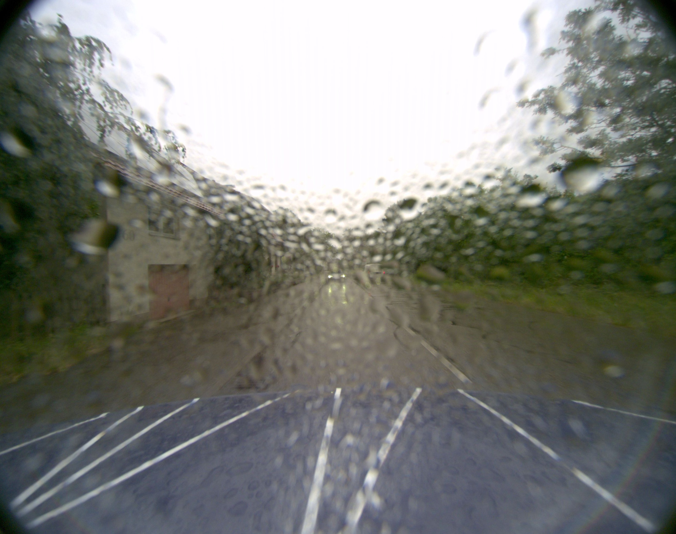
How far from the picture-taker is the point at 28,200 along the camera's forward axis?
384 centimetres

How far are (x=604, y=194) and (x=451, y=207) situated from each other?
31.4 feet

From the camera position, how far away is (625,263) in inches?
304

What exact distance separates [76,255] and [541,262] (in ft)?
52.7

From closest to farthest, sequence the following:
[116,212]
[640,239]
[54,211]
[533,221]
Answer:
[54,211] → [116,212] → [640,239] → [533,221]

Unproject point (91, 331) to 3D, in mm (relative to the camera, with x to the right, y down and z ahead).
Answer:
(-5974, 1494, 5723)

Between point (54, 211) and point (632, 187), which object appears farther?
point (632, 187)

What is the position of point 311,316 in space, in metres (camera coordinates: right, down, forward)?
(-0.98, 1.63, 8.35)

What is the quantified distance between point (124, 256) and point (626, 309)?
12.9 metres

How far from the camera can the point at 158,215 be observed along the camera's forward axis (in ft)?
26.1

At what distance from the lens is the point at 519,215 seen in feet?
37.5

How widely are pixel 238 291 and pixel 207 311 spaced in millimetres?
1577

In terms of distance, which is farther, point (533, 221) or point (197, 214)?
point (533, 221)

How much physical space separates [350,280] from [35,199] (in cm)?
2491

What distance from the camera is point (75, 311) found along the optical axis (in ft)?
18.4

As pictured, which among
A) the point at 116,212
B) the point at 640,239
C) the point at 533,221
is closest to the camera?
the point at 116,212

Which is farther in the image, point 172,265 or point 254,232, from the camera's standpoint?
point 254,232

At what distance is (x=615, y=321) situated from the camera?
579 cm

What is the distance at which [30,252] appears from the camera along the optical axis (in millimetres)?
4208

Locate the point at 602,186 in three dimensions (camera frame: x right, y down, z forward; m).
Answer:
(9.76, -3.10, 8.81)

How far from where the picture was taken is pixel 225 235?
10.2 meters

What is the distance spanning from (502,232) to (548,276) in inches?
128

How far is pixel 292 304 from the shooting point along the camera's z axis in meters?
10.8
